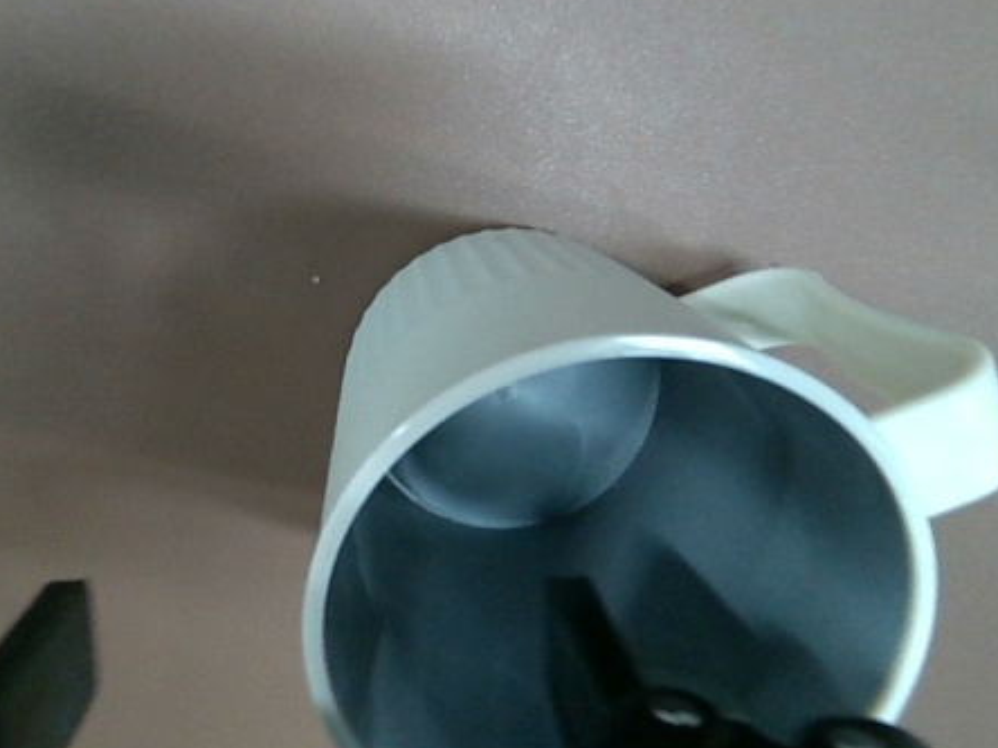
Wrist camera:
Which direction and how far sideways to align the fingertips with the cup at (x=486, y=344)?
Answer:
1.0 in to the right
